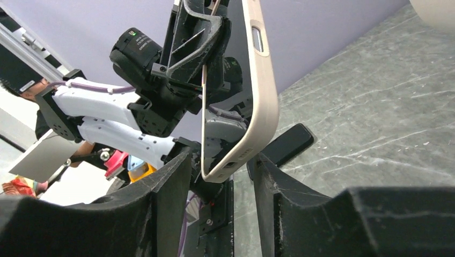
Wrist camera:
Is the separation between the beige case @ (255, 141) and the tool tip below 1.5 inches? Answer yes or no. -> No.
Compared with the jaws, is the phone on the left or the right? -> With respect to the fingers, the phone is located on the right.
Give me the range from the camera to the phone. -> The camera sees the phone at a depth of 4.1 inches.
